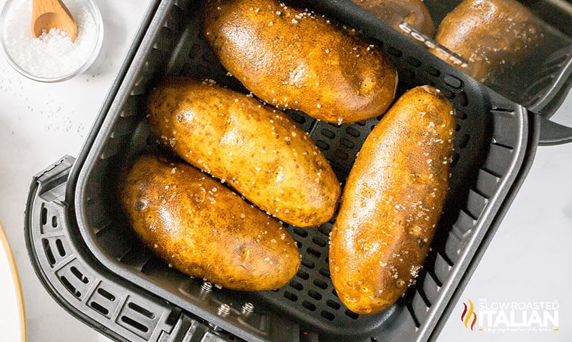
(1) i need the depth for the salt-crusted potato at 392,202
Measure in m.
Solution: 0.469 meters
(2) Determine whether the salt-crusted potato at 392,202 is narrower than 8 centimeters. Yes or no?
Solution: yes
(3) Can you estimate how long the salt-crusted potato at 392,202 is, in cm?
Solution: 13.8 centimeters
